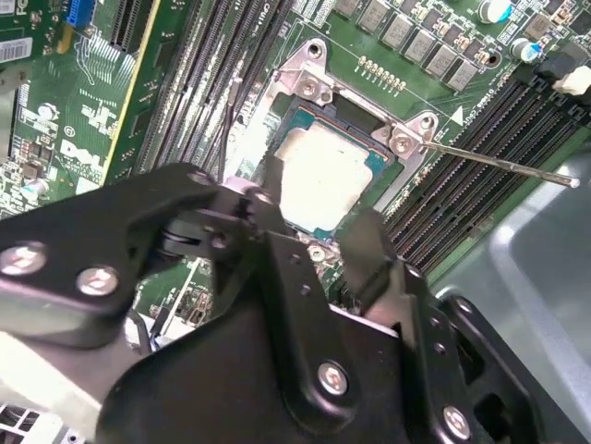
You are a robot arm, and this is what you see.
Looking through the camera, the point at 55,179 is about 18.7 cm away.
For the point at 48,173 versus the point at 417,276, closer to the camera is the point at 417,276.
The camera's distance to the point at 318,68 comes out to 14.7 cm.
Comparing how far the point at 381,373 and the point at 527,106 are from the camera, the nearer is the point at 381,373.
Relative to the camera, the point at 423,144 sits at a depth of 15.6 cm.
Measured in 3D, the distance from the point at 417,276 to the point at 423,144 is 6.3 cm.
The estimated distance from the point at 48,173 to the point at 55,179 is 0.4 cm.
